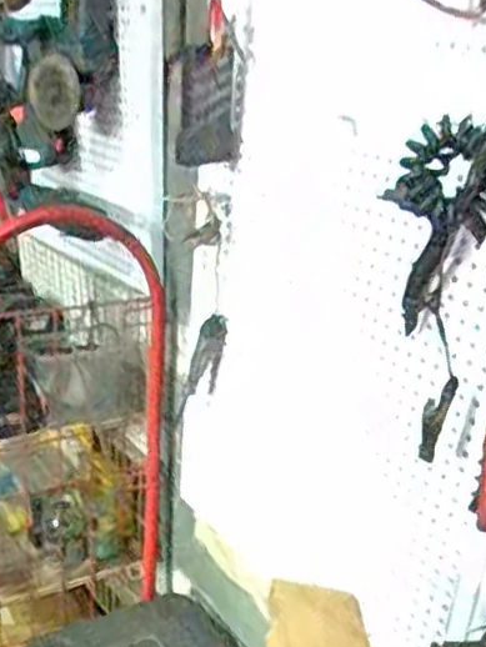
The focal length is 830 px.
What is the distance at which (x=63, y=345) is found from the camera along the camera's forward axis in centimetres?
117.3

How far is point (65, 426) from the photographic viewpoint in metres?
1.186

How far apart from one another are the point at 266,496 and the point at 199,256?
366 mm

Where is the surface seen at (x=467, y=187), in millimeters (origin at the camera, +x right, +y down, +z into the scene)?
(161, -95, 635)

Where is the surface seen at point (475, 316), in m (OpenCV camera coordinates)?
(0.191, -0.002, 0.716)

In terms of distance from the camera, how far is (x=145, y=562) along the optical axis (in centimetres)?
130.5

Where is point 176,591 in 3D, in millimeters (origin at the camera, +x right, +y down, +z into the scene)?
(-111, 446, 1322)

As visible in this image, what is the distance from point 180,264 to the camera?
3.686ft

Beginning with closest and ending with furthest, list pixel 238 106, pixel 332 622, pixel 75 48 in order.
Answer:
pixel 332 622
pixel 238 106
pixel 75 48

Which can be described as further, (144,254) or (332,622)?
(144,254)

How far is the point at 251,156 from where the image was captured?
949mm

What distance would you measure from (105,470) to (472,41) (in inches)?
31.52

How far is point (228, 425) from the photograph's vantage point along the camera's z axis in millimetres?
1140

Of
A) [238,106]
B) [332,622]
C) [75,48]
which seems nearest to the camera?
[332,622]

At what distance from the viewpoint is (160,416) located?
123.1 centimetres

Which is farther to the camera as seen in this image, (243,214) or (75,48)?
(75,48)

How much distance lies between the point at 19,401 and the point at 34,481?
149mm

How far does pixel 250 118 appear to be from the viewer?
3.050 ft

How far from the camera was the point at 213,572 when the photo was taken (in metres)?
1.242

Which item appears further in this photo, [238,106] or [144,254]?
[144,254]

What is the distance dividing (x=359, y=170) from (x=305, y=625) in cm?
43.4

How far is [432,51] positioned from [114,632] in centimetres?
86.3

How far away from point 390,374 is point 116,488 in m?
0.594
